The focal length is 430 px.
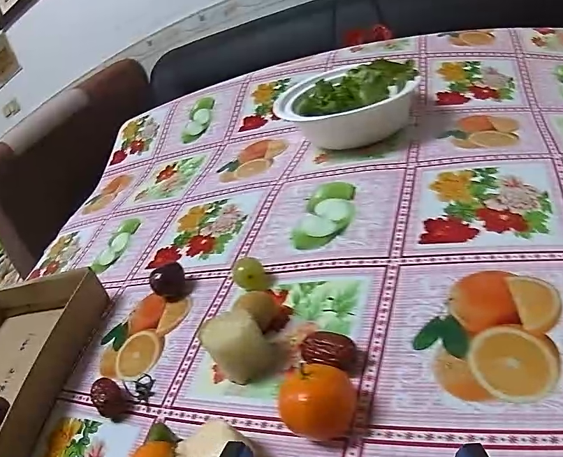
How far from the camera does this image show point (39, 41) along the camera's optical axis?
1941mm

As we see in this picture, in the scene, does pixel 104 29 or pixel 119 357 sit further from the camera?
pixel 104 29

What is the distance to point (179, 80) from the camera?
5.486ft

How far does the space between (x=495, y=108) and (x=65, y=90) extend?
231.0 cm

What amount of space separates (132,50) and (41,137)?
74.6cm

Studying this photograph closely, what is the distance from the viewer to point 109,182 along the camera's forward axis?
629mm

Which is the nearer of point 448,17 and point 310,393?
point 310,393

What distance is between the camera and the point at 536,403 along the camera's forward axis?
0.154m

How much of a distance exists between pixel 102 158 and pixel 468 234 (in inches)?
65.45

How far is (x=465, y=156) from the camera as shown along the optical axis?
34.0cm

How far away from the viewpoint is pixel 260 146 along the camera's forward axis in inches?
20.12

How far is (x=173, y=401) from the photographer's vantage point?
24.1 centimetres

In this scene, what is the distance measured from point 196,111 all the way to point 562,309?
553mm

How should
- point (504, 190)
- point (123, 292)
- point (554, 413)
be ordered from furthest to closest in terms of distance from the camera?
point (123, 292) > point (504, 190) > point (554, 413)

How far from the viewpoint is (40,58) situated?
6.604 feet

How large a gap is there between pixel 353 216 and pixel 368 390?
156 mm

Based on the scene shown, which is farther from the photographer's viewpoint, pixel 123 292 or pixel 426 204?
pixel 123 292

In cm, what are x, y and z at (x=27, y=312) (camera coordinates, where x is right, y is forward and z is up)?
(-28.6, 41.4, -7.3)

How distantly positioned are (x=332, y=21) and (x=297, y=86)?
1.112 m

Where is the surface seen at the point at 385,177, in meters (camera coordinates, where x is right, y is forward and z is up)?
(0.085, 0.353, 0.045)

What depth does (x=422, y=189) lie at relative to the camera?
323 mm

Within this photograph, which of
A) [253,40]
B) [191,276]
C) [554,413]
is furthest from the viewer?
[253,40]

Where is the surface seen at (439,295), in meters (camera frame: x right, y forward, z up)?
(0.089, 0.230, -0.036)
